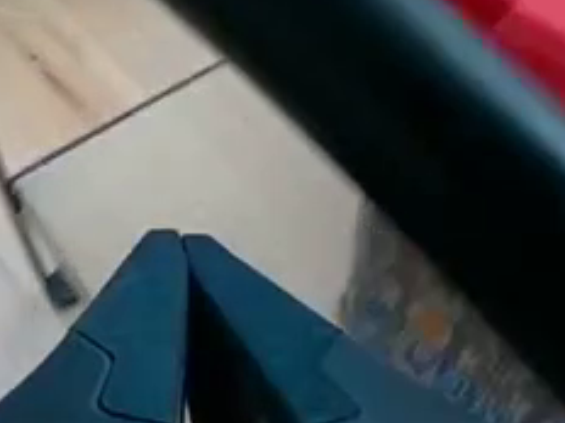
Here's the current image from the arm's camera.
What's the distance to pixel <84, 343> from the camera position?
The depth is 7.1 cm.
What is the depth value of pixel <152, 15>?
It's about 26.1 cm away.
what's the real distance pixel <339, 419> to pixel <125, 297>
Approximately 2.9 cm.
